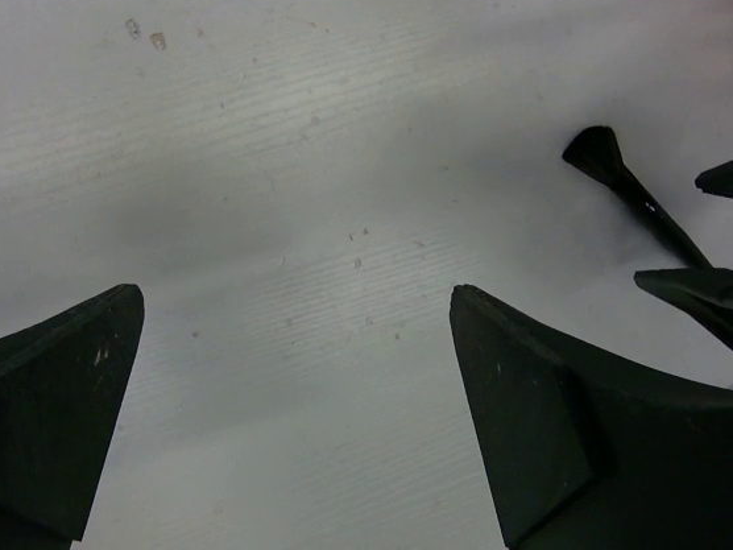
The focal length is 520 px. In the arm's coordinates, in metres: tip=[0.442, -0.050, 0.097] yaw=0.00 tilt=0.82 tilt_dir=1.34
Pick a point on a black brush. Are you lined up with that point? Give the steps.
Black brush: pixel (593, 153)
Where the gripper would land, going straight down: (253, 256)
Gap right in the image: about 0.178 m
Gap up in the image: about 0.049 m
Image right, in the arm's axes = (cos(yaw), sin(yaw)) = (cos(0.00), sin(0.00)) = (1.000, 0.000)
Image up, in the arm's axes = (-sin(yaw), cos(yaw)) = (0.000, 1.000)
Move = gap right * image right + gap up * image up = 0.178 * (1.000, 0.000) + 0.049 * (0.000, 1.000) = (0.178, 0.049) m
Target = tip + move = (0.442, -0.050) + (0.178, 0.049) = (0.620, -0.001) m
Distance to move = sqrt(0.178^2 + 0.049^2) = 0.185 m
Lined up (within 0.02 m)? 0.185 >= 0.02, so no
